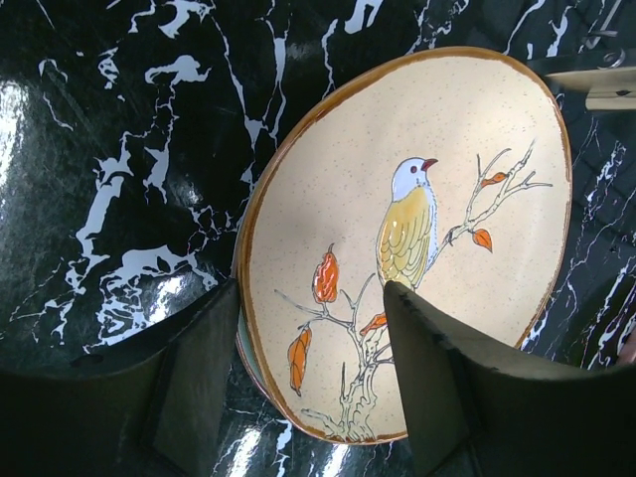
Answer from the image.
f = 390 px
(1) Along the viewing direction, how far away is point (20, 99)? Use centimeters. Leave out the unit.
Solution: 12.7
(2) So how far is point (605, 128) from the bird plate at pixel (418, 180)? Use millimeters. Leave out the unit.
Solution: 190
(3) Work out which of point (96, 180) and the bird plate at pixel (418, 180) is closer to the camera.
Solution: point (96, 180)
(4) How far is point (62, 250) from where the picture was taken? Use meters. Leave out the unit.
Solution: 0.146
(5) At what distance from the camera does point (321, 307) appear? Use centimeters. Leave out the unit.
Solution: 18.2
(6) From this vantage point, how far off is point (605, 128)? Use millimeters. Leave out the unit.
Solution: 277
